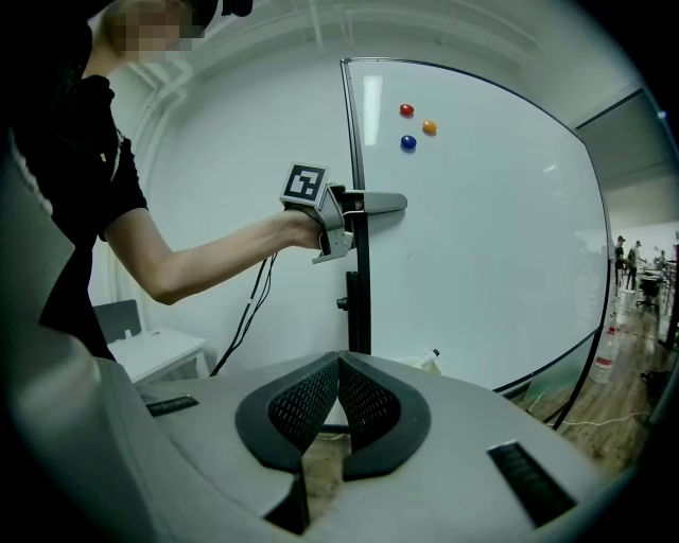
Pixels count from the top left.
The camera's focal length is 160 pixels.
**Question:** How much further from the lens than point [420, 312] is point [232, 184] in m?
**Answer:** 0.493m

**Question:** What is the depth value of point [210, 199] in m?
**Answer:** 0.768m

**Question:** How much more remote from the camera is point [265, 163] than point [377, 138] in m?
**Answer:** 0.495m

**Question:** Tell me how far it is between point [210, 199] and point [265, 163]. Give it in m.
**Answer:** 0.404m

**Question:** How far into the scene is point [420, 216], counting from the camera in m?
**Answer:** 0.260m

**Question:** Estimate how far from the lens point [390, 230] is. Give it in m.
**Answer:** 0.261m

